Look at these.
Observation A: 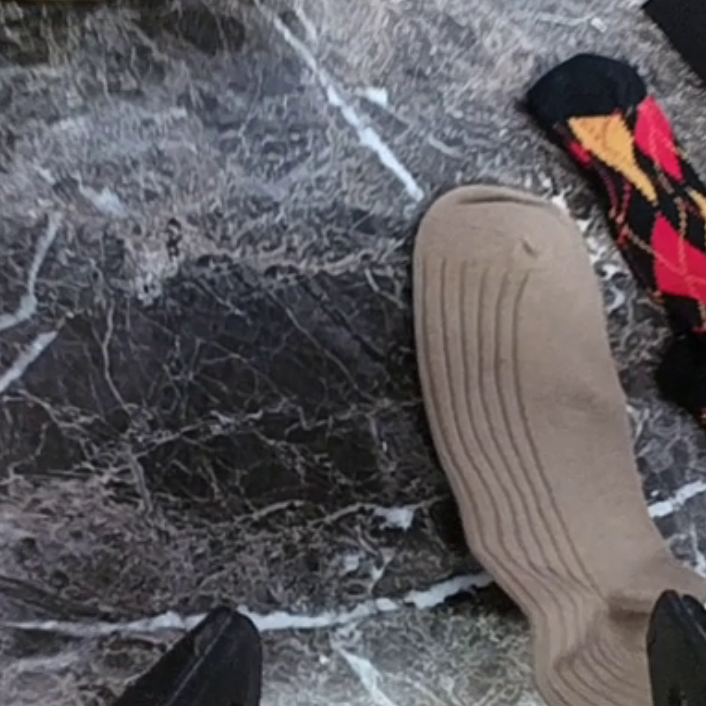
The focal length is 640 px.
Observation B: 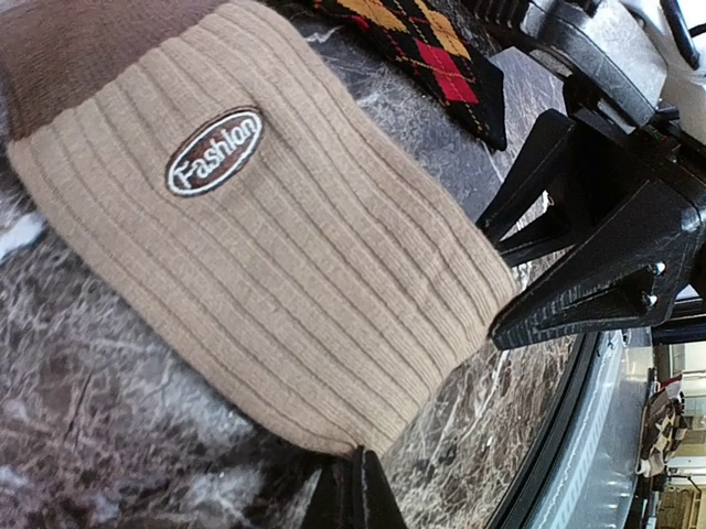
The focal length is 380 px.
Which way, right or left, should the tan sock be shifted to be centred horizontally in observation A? Left
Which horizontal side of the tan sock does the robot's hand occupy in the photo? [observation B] Right
